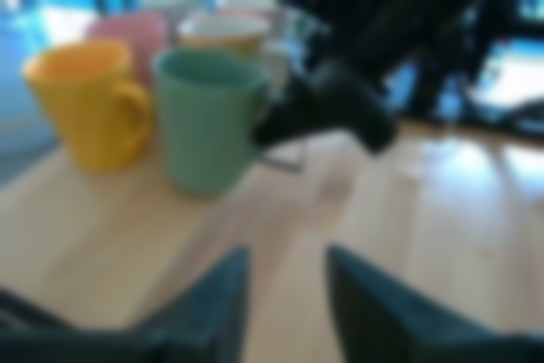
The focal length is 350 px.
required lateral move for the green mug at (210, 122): left
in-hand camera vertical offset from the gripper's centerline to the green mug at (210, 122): up 2.0 cm
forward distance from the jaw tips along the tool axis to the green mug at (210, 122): 16.0 cm
